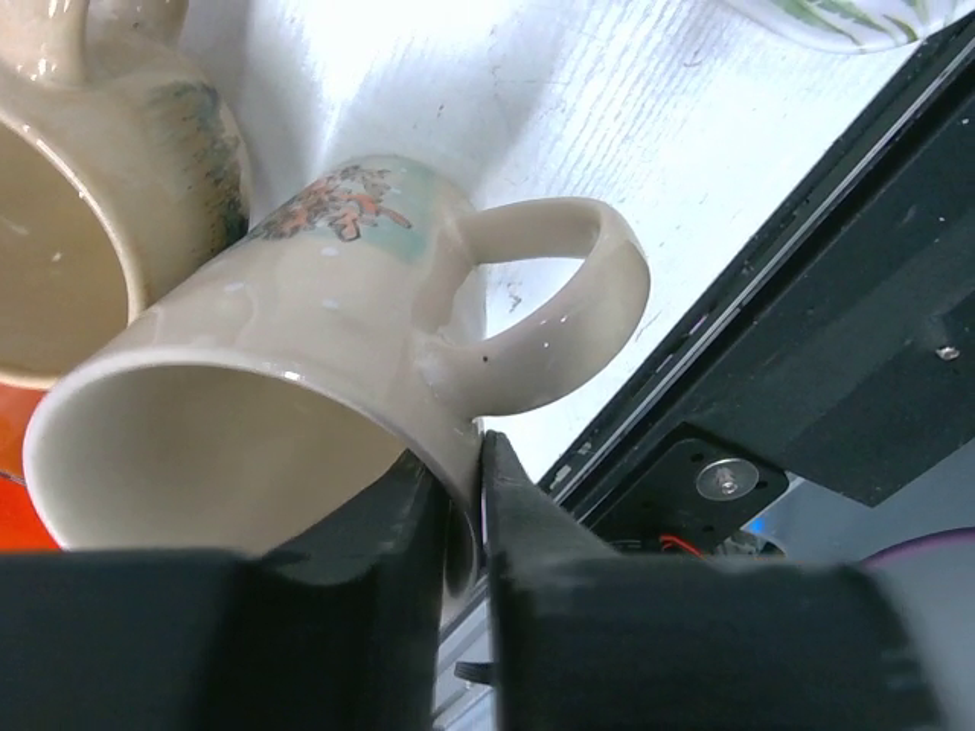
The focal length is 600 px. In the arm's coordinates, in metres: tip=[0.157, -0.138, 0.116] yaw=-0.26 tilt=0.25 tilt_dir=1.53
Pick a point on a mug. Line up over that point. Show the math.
Mug: pixel (127, 178)
Where the gripper would land: (464, 441)
Offset right in the image ≈ -0.077 m
Offset up in the image ≈ 0.058 m
Image right, in the arm's axes = (cos(yaw), sin(yaw)) = (cos(-0.26), sin(-0.26)) = (0.966, -0.257)
Image up, in the arm's axes = (-sin(yaw), cos(yaw)) = (0.257, 0.966)
Move = offset right · image right + offset up · image up = -0.077 · (0.966, -0.257) + 0.058 · (0.257, 0.966) = (-0.059, 0.076) m
New position = tip + move = (0.157, -0.138) + (-0.059, 0.076) = (0.098, -0.062) m
Length of the move = √((-0.059)² + 0.076²) = 0.096 m
Lined up before moving (within 0.02 m)? 0.096 ≥ 0.02, so no
